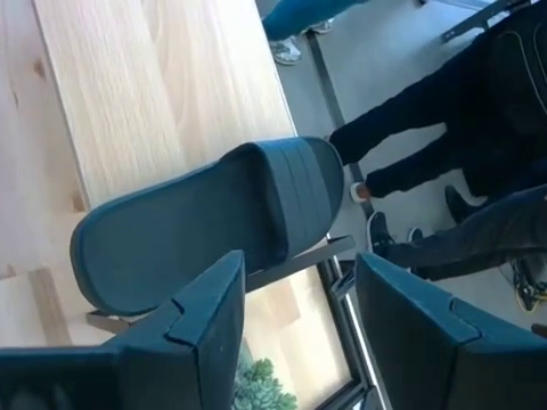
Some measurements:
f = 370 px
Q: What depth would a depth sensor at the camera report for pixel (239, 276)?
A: Roughly 86 millimetres from the viewpoint.
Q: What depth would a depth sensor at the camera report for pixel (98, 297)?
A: Roughly 213 millimetres from the viewpoint.
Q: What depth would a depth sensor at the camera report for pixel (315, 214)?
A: Roughly 281 millimetres from the viewpoint.
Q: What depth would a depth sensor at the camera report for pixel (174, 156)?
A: Roughly 291 millimetres from the viewpoint.
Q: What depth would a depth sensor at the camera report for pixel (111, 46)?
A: Roughly 280 millimetres from the viewpoint.
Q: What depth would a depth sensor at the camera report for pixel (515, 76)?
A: Roughly 836 millimetres from the viewpoint.
